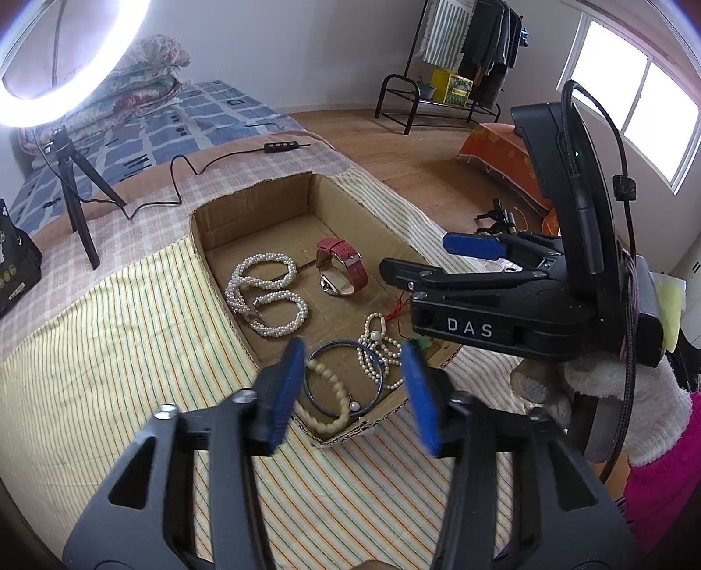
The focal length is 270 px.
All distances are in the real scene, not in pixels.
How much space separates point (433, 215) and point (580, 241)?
3.295 ft

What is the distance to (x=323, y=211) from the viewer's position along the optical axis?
335 millimetres

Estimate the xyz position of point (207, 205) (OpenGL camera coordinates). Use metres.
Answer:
(-0.153, 0.075, -0.252)

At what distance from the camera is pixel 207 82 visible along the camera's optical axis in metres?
0.989

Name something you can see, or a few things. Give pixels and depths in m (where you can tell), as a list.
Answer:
- dark bangle (346, 379)
- thin pearl strand (378, 347)
- cream bead bracelet (336, 406)
- cardboard box (259, 192): 0.290 m

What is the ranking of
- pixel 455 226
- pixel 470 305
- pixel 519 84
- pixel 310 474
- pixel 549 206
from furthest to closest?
1. pixel 519 84
2. pixel 549 206
3. pixel 455 226
4. pixel 310 474
5. pixel 470 305

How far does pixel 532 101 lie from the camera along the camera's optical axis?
6.057ft

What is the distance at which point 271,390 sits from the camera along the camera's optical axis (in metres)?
0.080

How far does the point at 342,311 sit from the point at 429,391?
19.3 cm

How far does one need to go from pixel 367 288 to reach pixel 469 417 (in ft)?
0.758

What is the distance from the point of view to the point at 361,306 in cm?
27.8

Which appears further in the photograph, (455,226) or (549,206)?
(549,206)

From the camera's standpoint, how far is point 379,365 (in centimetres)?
23.4

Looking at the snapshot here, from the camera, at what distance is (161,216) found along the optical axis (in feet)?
1.037

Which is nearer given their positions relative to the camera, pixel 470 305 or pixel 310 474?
pixel 470 305

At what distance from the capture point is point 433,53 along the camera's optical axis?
1.299 metres

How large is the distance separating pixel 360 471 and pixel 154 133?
35.03 inches

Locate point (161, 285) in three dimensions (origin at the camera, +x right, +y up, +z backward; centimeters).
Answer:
(-21.2, -1.0, -24.8)
